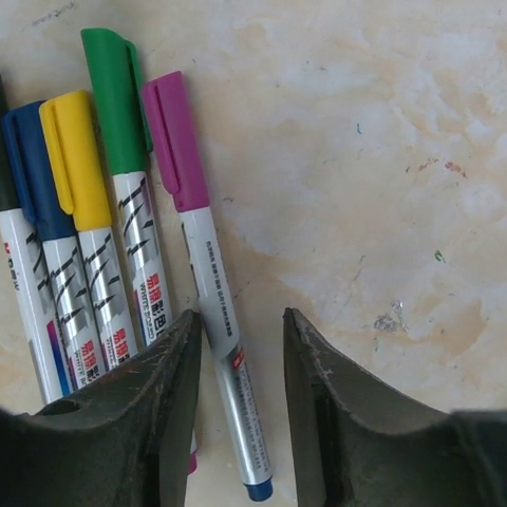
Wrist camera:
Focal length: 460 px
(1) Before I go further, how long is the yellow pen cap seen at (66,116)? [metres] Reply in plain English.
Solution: Best guess, 0.039 metres.
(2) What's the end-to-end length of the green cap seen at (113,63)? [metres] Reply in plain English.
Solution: Best guess, 0.040 metres.
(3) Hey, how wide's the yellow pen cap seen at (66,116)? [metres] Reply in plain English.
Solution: Roughly 0.013 metres.
